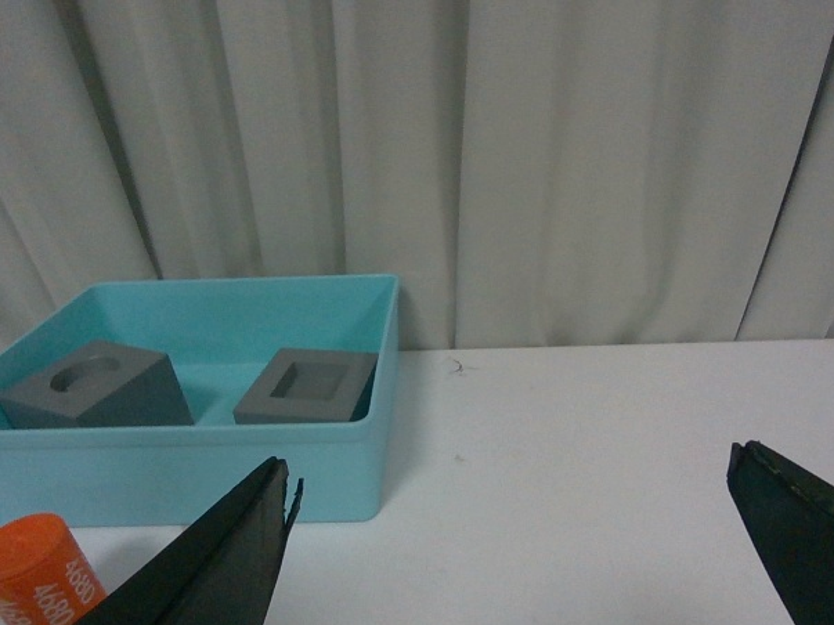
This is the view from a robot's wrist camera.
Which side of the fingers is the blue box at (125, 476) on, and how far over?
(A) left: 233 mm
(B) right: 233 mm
(A)
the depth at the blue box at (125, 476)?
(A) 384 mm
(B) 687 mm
(A)
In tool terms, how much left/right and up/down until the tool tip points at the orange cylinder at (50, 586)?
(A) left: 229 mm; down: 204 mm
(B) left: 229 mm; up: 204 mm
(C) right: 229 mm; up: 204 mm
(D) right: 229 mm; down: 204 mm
(A)
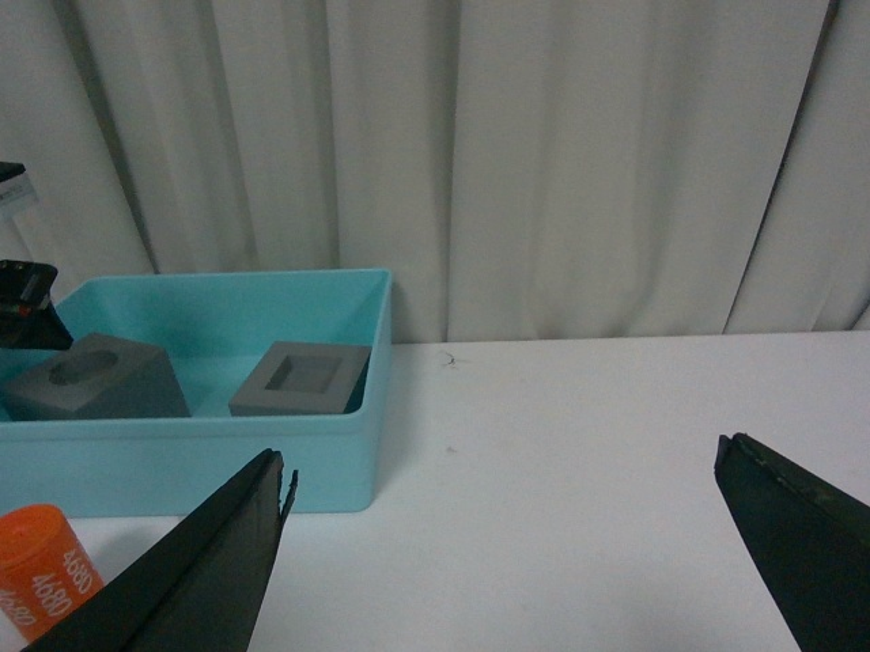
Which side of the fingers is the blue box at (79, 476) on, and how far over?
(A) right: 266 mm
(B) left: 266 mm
(B)
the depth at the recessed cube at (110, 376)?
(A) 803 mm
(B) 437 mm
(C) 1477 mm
(B)
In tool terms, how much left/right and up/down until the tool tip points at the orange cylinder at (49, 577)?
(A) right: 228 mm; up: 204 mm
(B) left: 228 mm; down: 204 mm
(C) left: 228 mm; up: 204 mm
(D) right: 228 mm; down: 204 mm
(B)
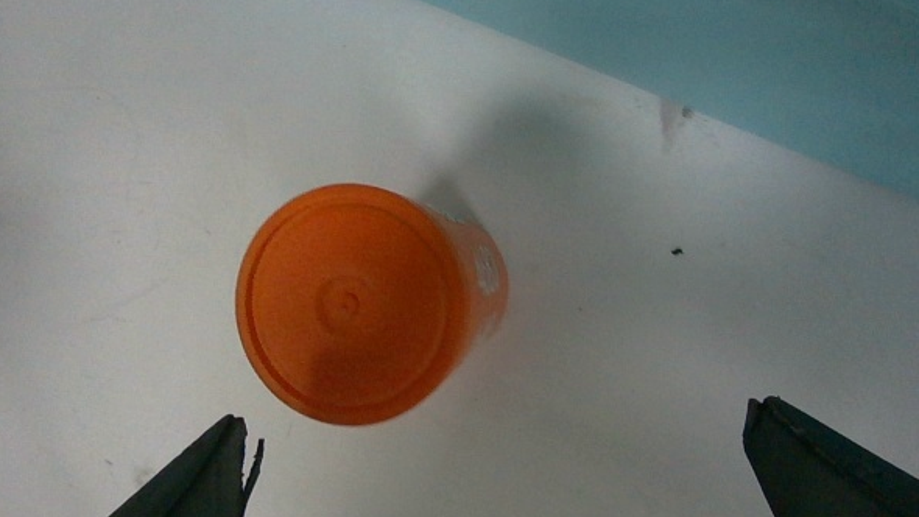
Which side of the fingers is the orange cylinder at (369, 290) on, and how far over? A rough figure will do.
Left: 17 mm.
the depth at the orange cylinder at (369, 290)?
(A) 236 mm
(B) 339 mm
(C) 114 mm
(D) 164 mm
(C)
